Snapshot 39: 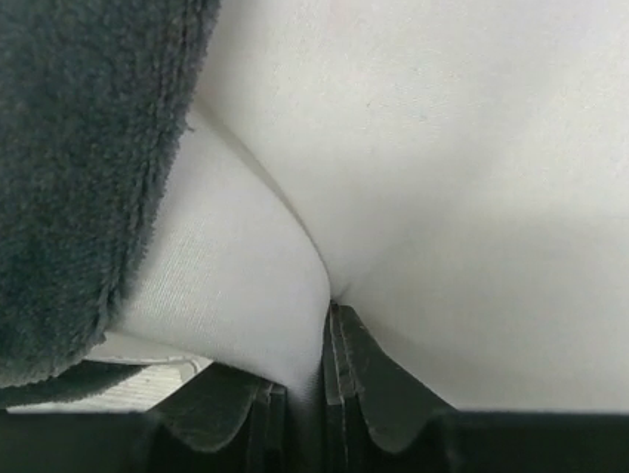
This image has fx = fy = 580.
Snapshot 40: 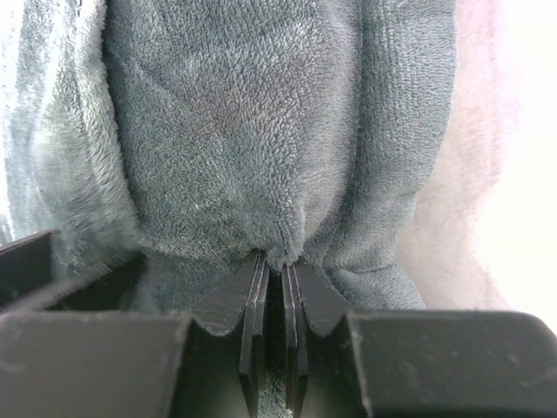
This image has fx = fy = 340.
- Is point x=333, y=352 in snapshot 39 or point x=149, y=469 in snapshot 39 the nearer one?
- point x=149, y=469 in snapshot 39
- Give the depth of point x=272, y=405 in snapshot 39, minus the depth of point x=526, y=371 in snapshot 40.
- 5.6 centimetres
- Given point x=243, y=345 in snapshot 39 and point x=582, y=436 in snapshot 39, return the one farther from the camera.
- point x=243, y=345 in snapshot 39
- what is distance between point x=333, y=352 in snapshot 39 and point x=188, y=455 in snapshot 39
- 6.9 centimetres
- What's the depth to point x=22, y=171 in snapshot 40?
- 15.8 centimetres
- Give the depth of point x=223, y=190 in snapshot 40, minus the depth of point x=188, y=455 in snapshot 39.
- 8.8 centimetres
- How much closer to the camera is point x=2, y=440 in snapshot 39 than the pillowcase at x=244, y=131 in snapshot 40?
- 8.6 centimetres
